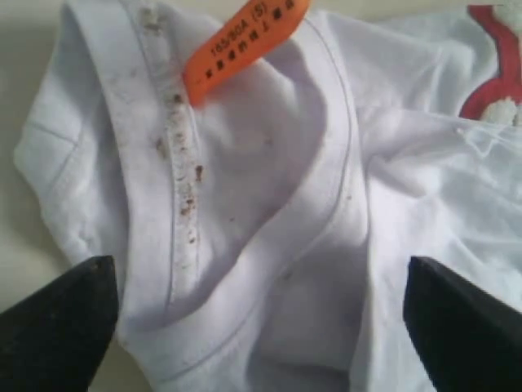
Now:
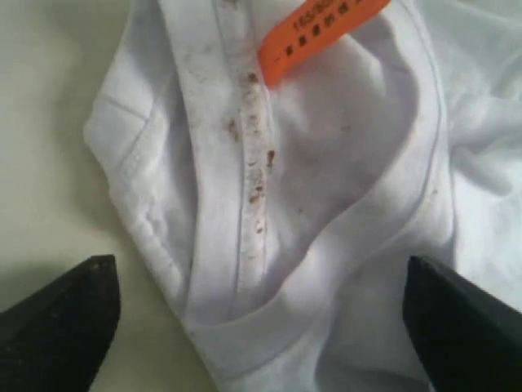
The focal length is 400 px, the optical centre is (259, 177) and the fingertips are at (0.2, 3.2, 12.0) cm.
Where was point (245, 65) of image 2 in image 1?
[170, 87]
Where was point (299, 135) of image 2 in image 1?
[225, 150]
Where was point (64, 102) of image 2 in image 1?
out of view
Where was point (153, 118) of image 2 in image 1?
[82, 141]
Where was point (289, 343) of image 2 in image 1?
[220, 344]
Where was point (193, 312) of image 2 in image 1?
[127, 322]
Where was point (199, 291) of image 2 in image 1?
[133, 301]
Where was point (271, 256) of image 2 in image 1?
[204, 265]
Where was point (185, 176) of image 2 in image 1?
[117, 195]
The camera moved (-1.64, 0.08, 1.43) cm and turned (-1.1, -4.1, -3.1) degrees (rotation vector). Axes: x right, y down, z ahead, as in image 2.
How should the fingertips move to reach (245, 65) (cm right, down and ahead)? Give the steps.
Same point in image 1: (170, 87)
Lens distortion: small
With the camera's turn undone = (170, 87) rotated by (1.1, 4.1, 3.1) degrees = (204, 76)
Shift in x = 204 - 245 = -41 px
Pixels from centre = 204 - 259 = -55 px
Depth = (focal length * move right - pixels from centre * move ahead) / shift = (400 * (-1.64) - (-55) * 1.43) / (-41) = (-656 - (-78.65)) / (-41) = -577.35 / (-41) = 14.1 cm
Right of the camera = (x - centre x) * depth / focal length = (245 - 259) * 14.1 / 400 = -0.5 cm
Down from the camera = (y - centre y) * depth / focal length = (65 - 177) * 14.1 / 400 = -3.9 cm
Offset = (right, down, depth) - fingertips = (-0.5, -3.9, 14.1) - (0.2, 3.2, 12.0) = (-0.7, -7.1, 2.1) cm
Would closing now pinch that exact spot? no
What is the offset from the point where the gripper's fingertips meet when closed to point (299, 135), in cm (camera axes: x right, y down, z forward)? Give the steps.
Same point in image 1: (225, 150)
Lens distortion: small
With the camera's turn undone = (225, 150) rotated by (1.1, 4.1, 3.1) degrees = (255, 141)
Shift in x = 255 - 299 = -44 px
Pixels from centre = 255 - 259 = -4 px
Depth = (focal length * move right - pixels from centre * move ahead) / shift = (400 * (-1.64) - (-4) * 1.43) / (-44) = (-656 - (-5.72)) / (-44) = -650.28 / (-44) = 14.8 cm
Right of the camera = (x - centre x) * depth / focal length = (299 - 259) * 14.8 / 400 = 1.5 cm
Down from the camera = (y - centre y) * depth / focal length = (135 - 177) * 14.8 / 400 = -1.6 cm
Offset = (right, down, depth) - fingertips = (1.5, -1.6, 14.8) - (0.2, 3.2, 12.0) = (1.3, -4.8, 2.8) cm
Would closing now pinch that exact spot? no
